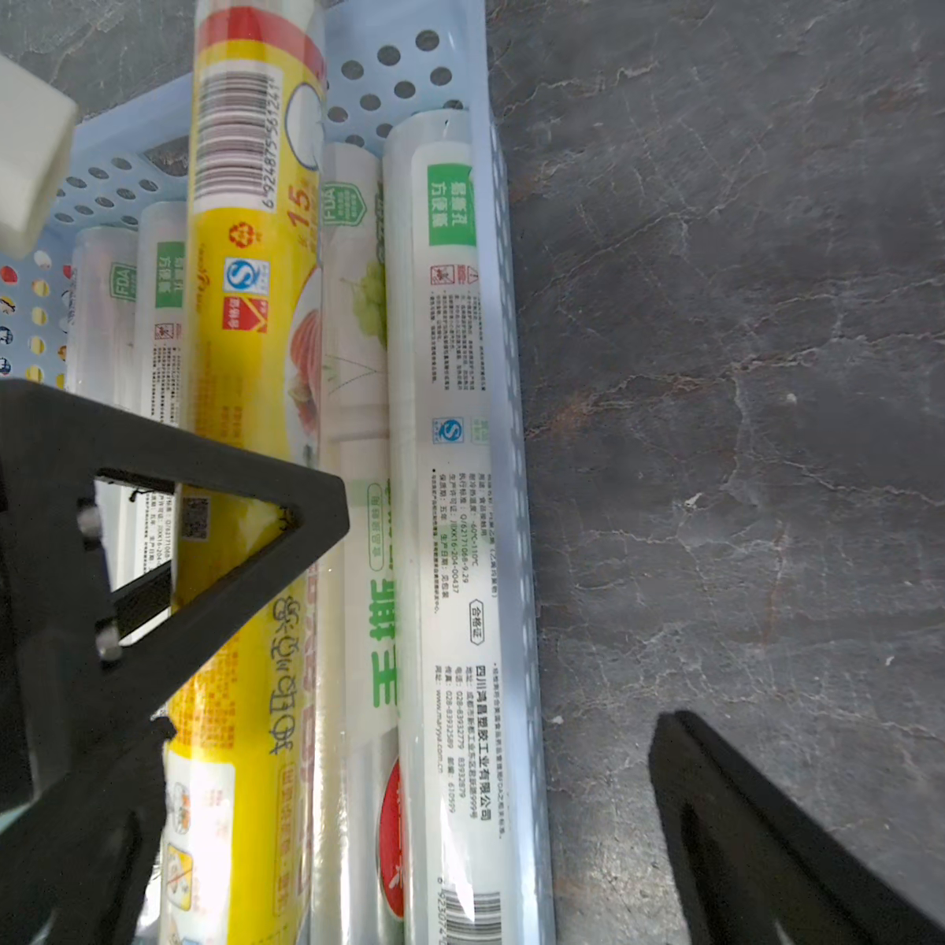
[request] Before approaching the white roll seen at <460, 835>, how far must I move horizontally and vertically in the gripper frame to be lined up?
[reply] right: 0.017 metres, down: 0.090 metres
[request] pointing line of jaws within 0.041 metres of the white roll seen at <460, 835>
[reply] no
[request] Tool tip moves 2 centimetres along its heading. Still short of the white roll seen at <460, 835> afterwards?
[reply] yes
